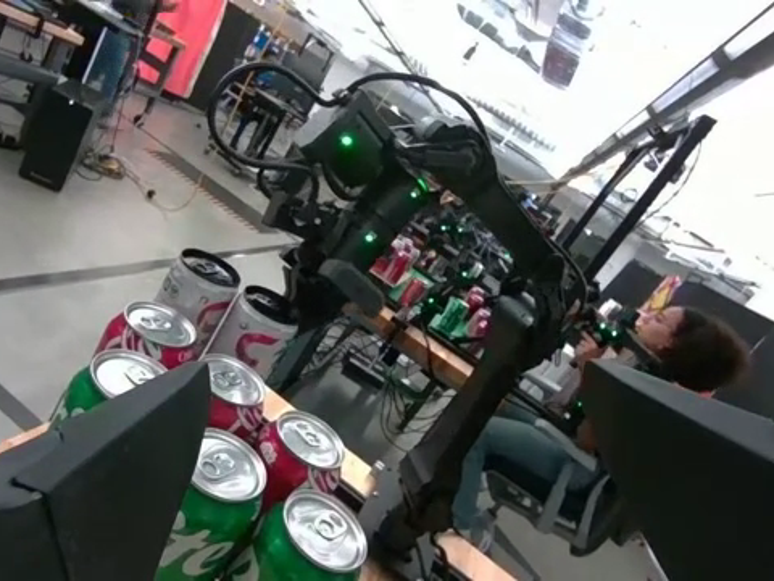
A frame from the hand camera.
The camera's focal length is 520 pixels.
If the green can at (218, 510) were pushed a little toward the left edge of the frame, would it get farther from the centre?
(A) no
(B) yes
Answer: B
Sorting objects by depth in ascending order, with depth measured from the camera, which comes first, the silver can at (255, 333) or the green can at (218, 510)?
(A) the green can
(B) the silver can
Answer: A
With x increasing rightward, is the step dx from the green can at (218, 510) to the image centre positive?
(A) yes
(B) no
Answer: A
With x growing to the right, is centre_x minus the silver can at (255, 333)'s x less than zero?
(A) yes
(B) no
Answer: B
